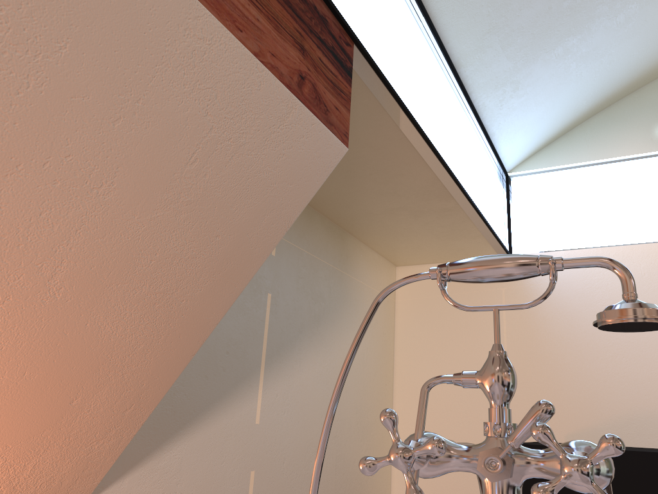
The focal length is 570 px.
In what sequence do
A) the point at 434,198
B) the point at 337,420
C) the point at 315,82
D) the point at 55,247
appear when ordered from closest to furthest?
the point at 55,247 → the point at 315,82 → the point at 434,198 → the point at 337,420

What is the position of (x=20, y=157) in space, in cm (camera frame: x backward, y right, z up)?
(-98, -53, 19)

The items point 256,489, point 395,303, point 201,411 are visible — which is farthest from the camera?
point 395,303

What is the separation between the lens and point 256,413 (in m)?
2.44

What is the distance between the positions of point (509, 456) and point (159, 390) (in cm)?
123

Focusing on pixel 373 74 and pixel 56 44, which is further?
pixel 373 74

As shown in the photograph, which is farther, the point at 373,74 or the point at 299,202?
the point at 373,74

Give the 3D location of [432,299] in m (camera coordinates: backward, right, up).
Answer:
(-3.90, 0.71, -0.20)

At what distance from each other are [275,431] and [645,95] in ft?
10.4

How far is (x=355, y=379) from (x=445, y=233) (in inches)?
39.6

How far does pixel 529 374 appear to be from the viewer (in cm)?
348

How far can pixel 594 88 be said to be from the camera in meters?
3.53

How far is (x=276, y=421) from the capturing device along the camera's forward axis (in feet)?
8.46

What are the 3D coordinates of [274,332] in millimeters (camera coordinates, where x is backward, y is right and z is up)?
(-2611, -252, -286)

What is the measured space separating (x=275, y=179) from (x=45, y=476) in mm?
973

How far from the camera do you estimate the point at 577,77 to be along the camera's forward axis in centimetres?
336

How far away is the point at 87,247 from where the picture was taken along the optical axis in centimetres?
117

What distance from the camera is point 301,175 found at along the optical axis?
4.95ft

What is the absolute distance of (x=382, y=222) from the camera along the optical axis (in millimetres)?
3221

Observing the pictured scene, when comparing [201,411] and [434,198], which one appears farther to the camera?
[434,198]

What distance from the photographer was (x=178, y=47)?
108cm

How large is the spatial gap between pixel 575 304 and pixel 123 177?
9.98ft

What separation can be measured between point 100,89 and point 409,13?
176 centimetres
